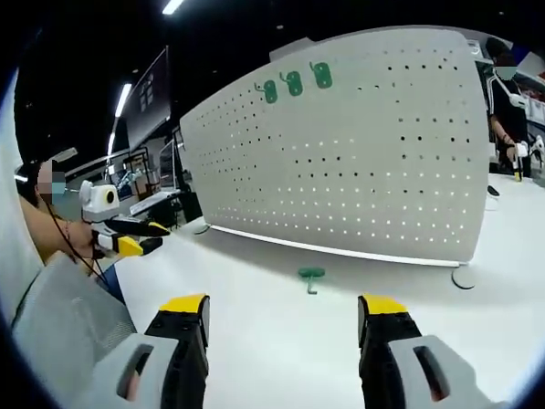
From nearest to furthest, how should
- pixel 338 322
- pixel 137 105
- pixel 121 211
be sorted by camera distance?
pixel 338 322 → pixel 137 105 → pixel 121 211

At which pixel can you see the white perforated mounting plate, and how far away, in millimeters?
[361,156], 260 millimeters

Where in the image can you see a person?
(505,110)

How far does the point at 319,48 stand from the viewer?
0.224 meters

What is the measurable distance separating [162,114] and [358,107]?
0.744m

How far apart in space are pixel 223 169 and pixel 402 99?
412 mm

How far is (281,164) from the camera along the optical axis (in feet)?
1.168

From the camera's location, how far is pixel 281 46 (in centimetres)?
233.3

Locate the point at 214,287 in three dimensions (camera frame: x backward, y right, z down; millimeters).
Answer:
(-324, -110, 153)

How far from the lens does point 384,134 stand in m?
0.225

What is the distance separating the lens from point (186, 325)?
0.065 metres

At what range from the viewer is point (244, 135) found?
15.17 inches

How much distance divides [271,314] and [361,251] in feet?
0.628

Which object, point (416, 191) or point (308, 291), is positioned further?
point (308, 291)

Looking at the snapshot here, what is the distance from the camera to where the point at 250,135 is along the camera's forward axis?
14.77 inches

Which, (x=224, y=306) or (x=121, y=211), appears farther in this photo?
(x=121, y=211)

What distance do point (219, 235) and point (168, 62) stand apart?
72.8cm

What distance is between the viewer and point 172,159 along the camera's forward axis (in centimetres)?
81.8

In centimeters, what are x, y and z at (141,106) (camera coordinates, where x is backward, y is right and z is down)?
(-72.5, -67.9, -50.3)
